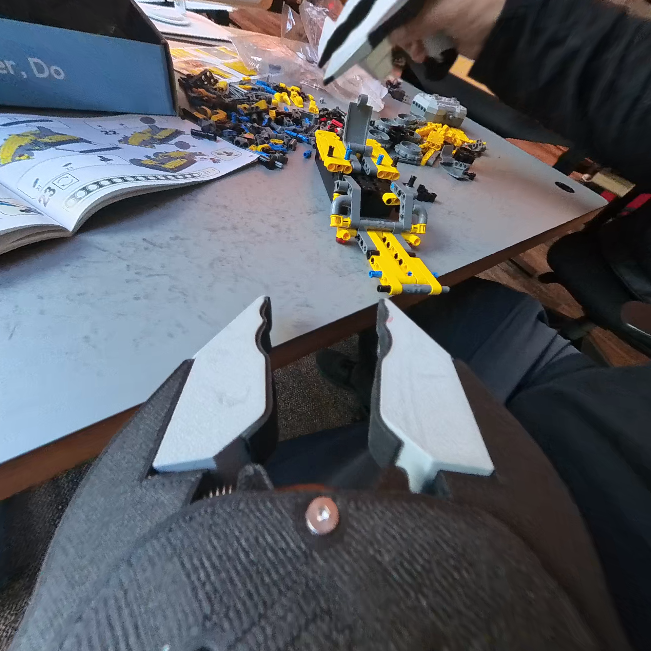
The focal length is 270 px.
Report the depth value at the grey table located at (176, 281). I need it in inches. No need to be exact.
About 7 in.
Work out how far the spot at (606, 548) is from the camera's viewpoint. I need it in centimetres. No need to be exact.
The spot at (606, 548) sits about 12 cm away.
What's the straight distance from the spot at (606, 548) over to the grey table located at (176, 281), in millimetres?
Straight line: 257 mm.
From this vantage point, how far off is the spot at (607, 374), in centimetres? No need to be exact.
Around 21 cm.
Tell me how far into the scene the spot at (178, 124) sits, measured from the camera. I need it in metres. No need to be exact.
0.28 m from the camera.
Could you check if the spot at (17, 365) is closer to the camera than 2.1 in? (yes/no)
No
